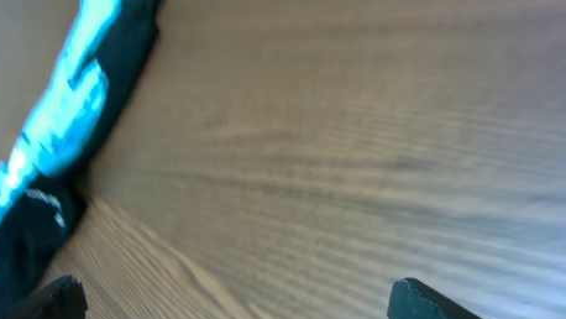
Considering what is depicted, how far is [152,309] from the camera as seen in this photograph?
321 mm

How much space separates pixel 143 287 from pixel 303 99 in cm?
20.9

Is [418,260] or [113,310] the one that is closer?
[418,260]

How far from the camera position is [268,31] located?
36.1cm

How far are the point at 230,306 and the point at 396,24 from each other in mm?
224

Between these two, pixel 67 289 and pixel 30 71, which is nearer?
pixel 67 289

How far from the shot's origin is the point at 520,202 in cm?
20.1

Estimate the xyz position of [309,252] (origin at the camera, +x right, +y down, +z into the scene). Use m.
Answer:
(0.016, 0.058, 0.256)

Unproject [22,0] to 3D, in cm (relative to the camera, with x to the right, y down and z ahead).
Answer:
(-52.9, -32.4, 74.9)

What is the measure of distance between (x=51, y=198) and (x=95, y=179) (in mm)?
61

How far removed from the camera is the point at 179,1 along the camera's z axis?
49.2 centimetres

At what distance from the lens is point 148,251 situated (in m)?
0.350

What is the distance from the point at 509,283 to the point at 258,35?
0.274 metres

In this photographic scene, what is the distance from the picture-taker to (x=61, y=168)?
18.59 inches

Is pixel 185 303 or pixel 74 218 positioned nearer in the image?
pixel 185 303

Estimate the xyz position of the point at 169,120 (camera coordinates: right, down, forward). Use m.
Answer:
(-0.118, -0.041, 0.407)

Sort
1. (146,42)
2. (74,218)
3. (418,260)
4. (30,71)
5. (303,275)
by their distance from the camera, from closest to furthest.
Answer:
(418,260), (303,275), (74,218), (146,42), (30,71)

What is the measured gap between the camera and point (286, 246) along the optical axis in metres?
0.268

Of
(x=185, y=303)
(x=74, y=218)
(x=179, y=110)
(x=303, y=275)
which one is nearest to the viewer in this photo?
(x=303, y=275)

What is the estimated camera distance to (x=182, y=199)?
34.9 centimetres

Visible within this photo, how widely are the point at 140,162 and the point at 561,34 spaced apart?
14.05 inches

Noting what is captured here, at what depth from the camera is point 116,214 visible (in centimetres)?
40.4

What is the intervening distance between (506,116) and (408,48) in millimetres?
77
